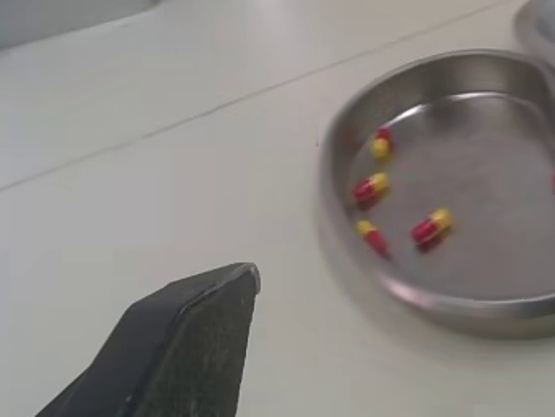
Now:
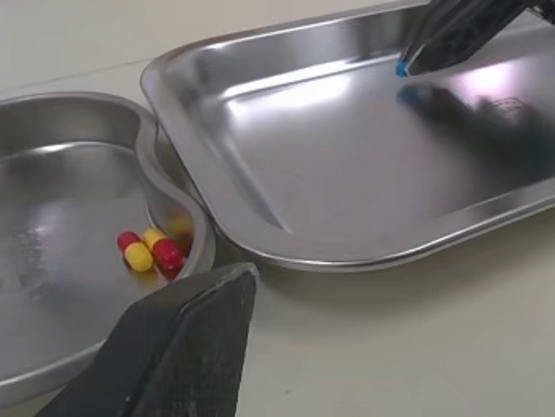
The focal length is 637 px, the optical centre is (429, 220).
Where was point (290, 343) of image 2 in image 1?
out of view
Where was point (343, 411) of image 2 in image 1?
out of view
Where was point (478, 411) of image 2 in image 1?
out of view
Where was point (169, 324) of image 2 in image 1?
on the gripper
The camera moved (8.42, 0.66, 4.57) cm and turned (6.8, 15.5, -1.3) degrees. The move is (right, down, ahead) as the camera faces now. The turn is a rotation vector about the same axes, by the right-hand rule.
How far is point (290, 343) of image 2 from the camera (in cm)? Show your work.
In image 1: out of view, so can't triangulate
Depth ≈ 17.9 cm
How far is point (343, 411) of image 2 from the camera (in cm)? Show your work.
In image 1: out of view, so can't triangulate
Depth ≈ 16.0 cm
